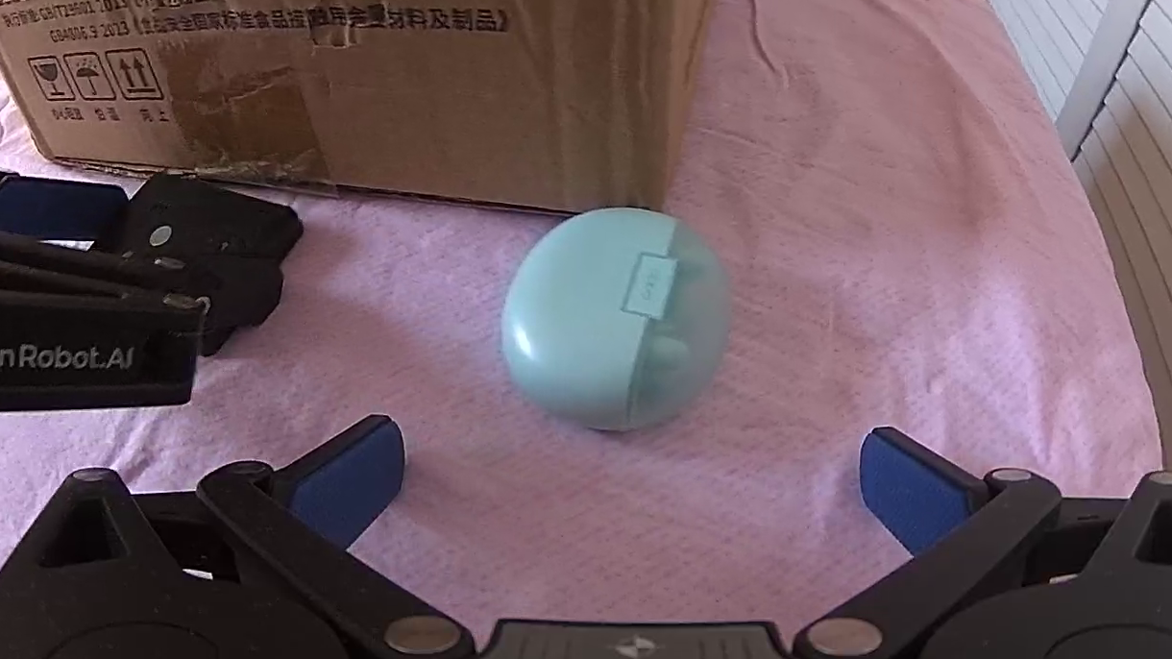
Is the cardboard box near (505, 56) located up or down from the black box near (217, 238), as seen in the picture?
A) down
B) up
B
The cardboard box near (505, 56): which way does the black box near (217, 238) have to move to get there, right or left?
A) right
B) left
A
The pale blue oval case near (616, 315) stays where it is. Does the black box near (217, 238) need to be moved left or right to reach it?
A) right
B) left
A
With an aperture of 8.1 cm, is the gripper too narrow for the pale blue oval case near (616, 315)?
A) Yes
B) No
B
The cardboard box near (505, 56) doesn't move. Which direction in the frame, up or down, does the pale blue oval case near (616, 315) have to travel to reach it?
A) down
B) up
B
